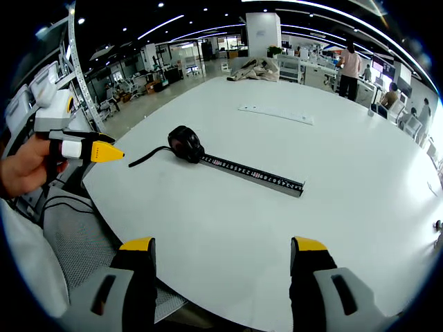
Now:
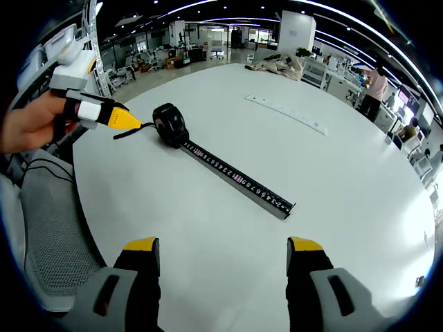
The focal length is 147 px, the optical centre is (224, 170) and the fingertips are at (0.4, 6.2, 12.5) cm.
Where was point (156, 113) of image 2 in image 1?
[171, 136]
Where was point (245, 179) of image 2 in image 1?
[262, 174]
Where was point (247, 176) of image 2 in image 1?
[262, 171]
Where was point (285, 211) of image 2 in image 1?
[298, 189]
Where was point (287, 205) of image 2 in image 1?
[299, 184]
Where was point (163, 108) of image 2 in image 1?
[179, 131]
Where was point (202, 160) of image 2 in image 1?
[222, 167]
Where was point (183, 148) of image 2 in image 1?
[202, 161]
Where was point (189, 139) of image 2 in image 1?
[205, 153]
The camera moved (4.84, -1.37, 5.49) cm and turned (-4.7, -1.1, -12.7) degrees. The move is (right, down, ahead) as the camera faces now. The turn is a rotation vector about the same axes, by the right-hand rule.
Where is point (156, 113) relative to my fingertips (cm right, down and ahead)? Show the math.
Same point in image 1: (171, 136)
Lens distortion: too large to triangulate
Depth by eye ≈ 26.2 cm
Right of the camera ≈ -14.0 cm
Down from the camera ≈ -11.9 cm
From the fingertips = (right, down, depth) − fingertips = (-14.0, -11.9, 26.2) − (0.4, 6.2, 12.5) = (-14.4, -18.1, 13.7) cm
Between the fingers? no
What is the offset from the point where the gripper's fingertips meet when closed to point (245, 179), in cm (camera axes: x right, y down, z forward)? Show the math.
Same point in image 1: (262, 174)
Lens distortion: too large to triangulate
Depth by eye ≈ 24.5 cm
Right of the camera = (x − centre x) × depth / focal length = (245 − 224) × 24.5 / 147 = 3.5 cm
Down from the camera = (y − centre y) × depth / focal length = (179 − 170) × 24.5 / 147 = 1.5 cm
From the fingertips = (right, down, depth) − fingertips = (3.5, 1.5, 24.5) − (0.4, 6.2, 12.5) = (3.1, -4.7, 12.0) cm
Between the fingers? no
